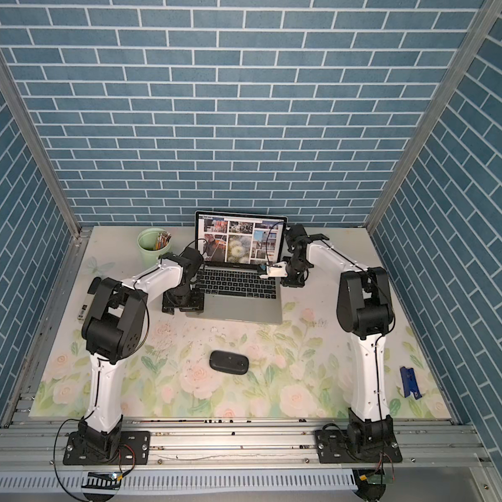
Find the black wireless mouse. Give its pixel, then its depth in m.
(221, 361), 0.872 m
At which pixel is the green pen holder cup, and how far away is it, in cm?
(152, 243), 104.4 cm
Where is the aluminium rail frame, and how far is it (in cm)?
(175, 445), 77.1 cm
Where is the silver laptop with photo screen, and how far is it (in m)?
(232, 248), 1.064 m
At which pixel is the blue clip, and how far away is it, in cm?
(408, 377), 85.6 cm
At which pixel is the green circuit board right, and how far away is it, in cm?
(372, 477), 72.5 cm
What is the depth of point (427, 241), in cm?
94.2
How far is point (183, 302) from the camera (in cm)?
86.7
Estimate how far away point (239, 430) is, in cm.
79.5
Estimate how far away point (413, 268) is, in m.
1.01
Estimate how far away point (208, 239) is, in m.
1.05
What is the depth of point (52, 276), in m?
1.10
